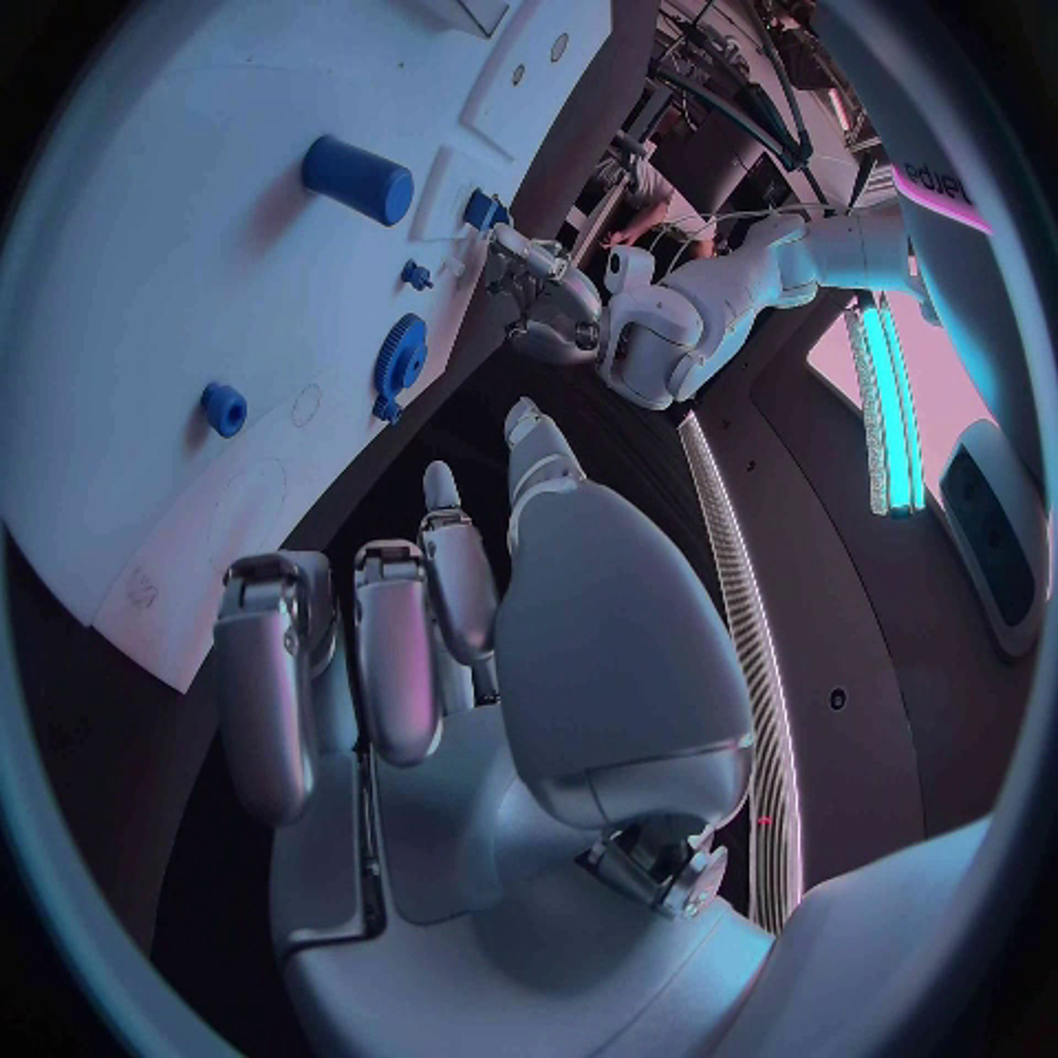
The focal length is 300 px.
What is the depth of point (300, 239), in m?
0.077
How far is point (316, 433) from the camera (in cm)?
16.5
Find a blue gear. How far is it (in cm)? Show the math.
Pixel: (402, 358)
Edges: (375, 414), (420, 320)
Size in the image = √((420 - 375)² + (414 - 320)²) = 104 px
Actual size ≈ 7.4 cm
Distance = focal length · actual size / size in the image = 300 · 7.4 / 104 = 21.3 cm
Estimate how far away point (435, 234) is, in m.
0.157
